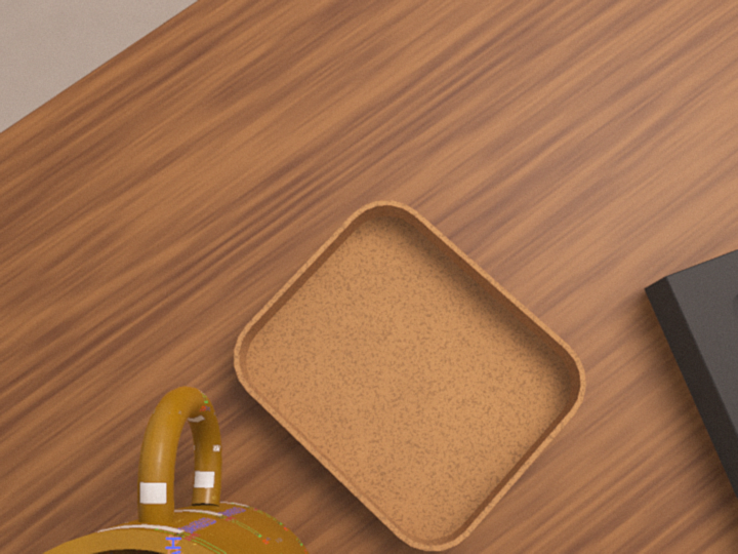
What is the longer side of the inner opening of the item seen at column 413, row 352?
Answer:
11.0 centimetres.
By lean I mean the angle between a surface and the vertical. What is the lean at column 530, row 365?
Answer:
90 degrees.
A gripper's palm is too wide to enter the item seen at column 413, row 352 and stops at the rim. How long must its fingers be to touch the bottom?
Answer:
1.7 centimetres.
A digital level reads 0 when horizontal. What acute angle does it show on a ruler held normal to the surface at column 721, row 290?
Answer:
90 degrees.
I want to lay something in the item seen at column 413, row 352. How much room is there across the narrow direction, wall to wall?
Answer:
9.1 centimetres.
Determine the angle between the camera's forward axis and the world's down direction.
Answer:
11 degrees.
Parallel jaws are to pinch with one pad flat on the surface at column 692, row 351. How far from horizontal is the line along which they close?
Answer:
1 degree.
